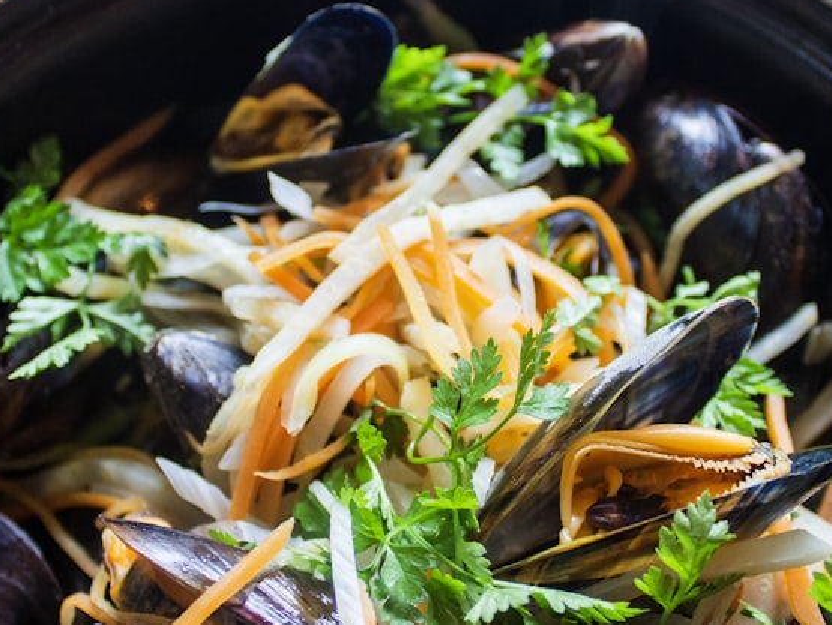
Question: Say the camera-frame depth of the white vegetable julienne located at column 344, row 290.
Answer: approx. 273 millimetres

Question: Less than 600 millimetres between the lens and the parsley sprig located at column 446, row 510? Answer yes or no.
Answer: yes

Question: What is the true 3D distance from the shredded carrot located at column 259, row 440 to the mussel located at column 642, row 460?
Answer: approx. 63 millimetres

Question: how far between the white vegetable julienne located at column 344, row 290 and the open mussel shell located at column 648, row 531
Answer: approx. 70 millimetres

